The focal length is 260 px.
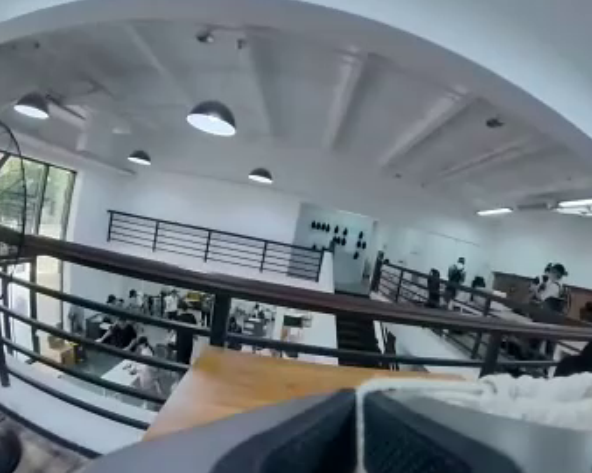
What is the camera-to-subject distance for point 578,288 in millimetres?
3269

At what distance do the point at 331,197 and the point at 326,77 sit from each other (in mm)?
3027

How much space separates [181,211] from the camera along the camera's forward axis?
6.477 m

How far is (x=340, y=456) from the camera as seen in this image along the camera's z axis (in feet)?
0.260

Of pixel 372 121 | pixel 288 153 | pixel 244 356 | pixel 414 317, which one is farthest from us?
pixel 288 153

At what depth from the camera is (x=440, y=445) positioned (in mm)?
51

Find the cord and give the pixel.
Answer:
(361,430)

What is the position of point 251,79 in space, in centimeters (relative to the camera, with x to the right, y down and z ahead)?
(-77.4, -246.3, 398.7)

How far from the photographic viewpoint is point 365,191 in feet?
20.782

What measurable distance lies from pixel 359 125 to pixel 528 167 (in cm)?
327.5

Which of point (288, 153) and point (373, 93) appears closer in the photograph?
point (373, 93)

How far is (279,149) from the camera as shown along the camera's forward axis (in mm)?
6189

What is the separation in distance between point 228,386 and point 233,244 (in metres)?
6.024

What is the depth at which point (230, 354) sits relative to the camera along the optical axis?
0.838 metres

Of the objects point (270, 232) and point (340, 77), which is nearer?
point (340, 77)

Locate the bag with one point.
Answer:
(556, 396)

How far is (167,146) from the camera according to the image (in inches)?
241.94

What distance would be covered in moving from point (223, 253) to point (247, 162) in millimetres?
2226

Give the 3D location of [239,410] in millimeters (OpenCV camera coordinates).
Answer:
(-151, 405, 557)
